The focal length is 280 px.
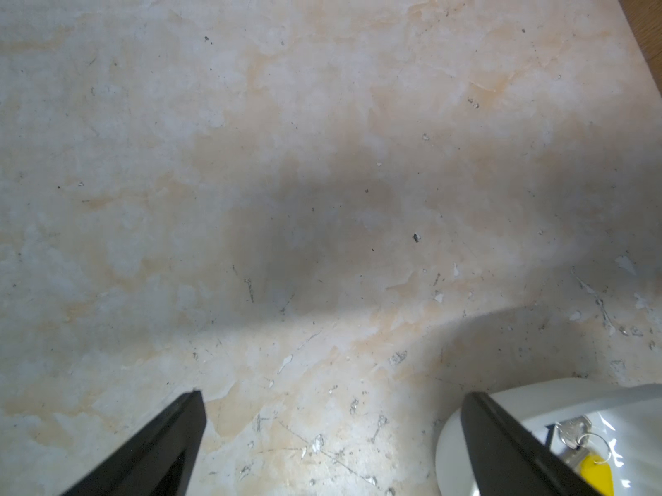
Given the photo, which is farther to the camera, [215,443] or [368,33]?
[368,33]

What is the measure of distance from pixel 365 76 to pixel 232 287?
19.2 cm

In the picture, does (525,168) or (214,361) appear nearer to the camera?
(214,361)

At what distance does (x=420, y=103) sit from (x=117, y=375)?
0.963ft

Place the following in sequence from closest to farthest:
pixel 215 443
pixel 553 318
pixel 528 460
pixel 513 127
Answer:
pixel 528 460 → pixel 215 443 → pixel 553 318 → pixel 513 127

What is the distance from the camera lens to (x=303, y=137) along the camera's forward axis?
0.222 meters

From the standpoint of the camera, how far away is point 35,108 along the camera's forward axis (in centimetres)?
21.6

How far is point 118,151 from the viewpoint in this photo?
0.701 ft

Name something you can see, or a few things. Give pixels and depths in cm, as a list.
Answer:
- tabletop [298,172]: 21.7 cm

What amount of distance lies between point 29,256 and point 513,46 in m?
0.414

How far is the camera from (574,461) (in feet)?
0.614

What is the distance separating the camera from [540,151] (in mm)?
229

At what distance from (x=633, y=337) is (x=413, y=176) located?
20.8 centimetres

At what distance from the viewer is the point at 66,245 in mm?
202

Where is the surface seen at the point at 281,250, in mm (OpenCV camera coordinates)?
(-37, 2, 207)

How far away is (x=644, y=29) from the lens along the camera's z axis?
24.4cm

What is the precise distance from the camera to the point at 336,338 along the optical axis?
199 millimetres

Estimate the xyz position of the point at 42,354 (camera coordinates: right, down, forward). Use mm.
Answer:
(-190, 66, 190)
